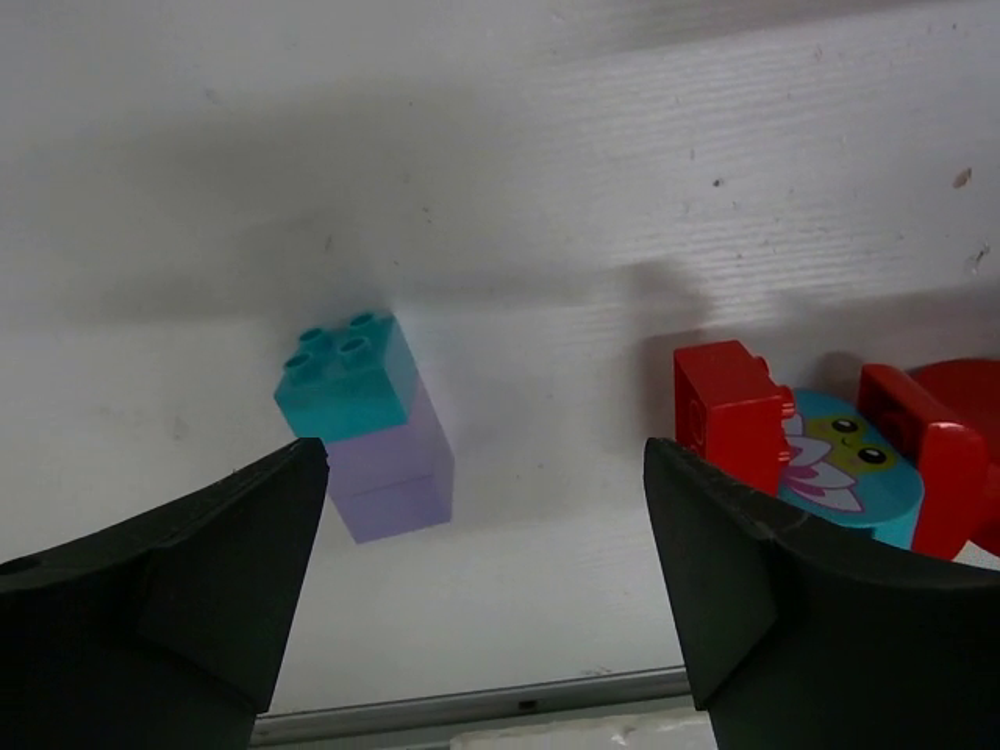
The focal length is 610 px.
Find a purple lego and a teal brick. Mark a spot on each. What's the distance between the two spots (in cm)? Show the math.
Purple lego: at (391, 475), depth ≈ 17.8 cm
Teal brick: at (349, 382), depth ≈ 16.3 cm
Offset across the image ≈ 2.9 cm
Depth offset = 17.8 - 16.3 = 1.5 cm
Total distance = √(offset across the image² + depth offset²) = √(2.9² + 1.5²) = 3.3 cm
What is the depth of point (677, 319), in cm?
19.0
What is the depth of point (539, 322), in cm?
18.9
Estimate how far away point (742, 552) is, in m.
0.089
